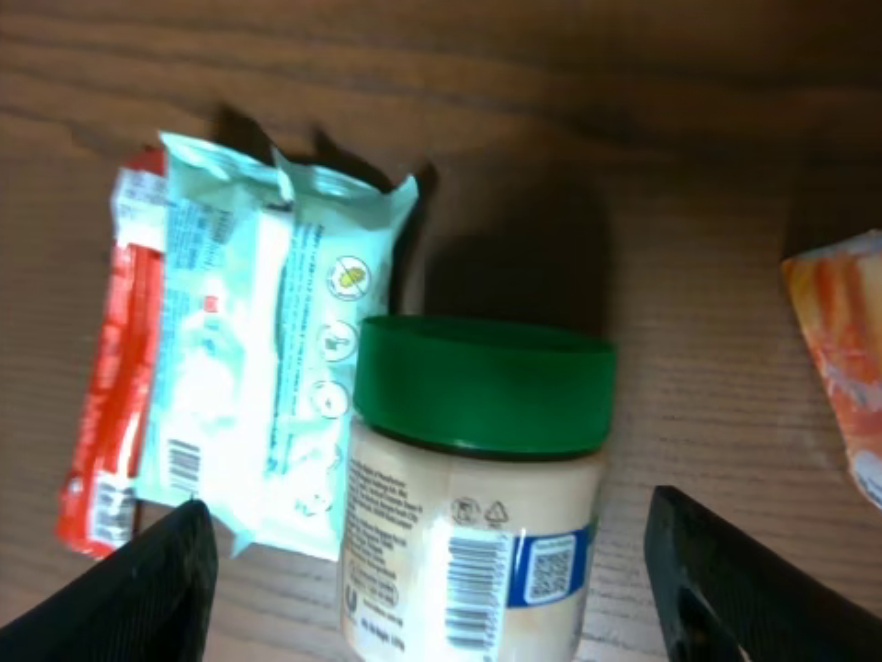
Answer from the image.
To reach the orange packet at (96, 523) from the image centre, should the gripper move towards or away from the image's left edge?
towards
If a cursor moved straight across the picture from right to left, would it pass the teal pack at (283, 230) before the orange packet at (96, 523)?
yes
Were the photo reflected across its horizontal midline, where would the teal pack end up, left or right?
left
